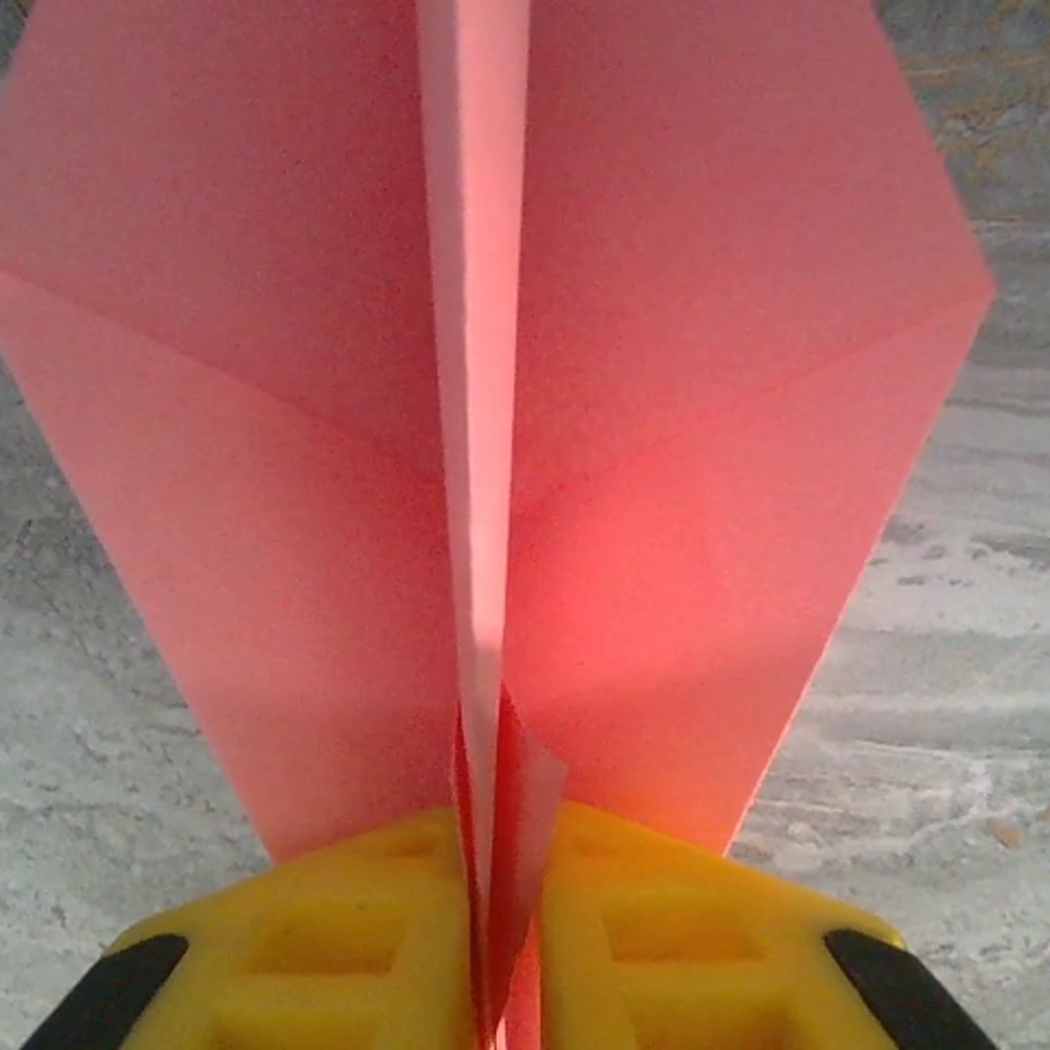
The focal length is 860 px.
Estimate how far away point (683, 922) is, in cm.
7.0
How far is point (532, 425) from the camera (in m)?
0.09
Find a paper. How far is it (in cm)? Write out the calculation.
Pixel: (578, 471)
Edge pixels: (127, 585), (933, 153)
Size in the image = √((933 − 127)² + (585 − 153)²) = 914 px
Actual size ≈ 9.5 cm
Depth = focal length × actual size / size in the image = 860 × 9.5 / 914 = 8.9 cm
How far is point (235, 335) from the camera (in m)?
0.09
